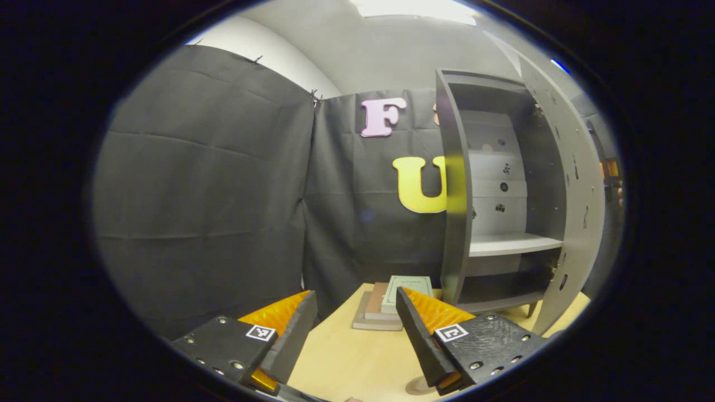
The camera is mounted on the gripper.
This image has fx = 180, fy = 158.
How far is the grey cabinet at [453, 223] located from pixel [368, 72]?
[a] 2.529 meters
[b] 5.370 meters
a
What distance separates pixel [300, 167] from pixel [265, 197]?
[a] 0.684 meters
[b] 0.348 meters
b
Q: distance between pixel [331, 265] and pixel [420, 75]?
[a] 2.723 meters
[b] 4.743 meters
a
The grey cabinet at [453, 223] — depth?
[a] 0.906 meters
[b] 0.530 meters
b
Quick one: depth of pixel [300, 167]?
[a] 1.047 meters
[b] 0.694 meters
a
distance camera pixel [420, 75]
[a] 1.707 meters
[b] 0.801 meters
a
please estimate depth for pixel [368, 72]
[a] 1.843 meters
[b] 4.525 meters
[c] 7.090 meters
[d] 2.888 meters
a
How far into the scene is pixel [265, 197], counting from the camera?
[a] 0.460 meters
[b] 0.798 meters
b
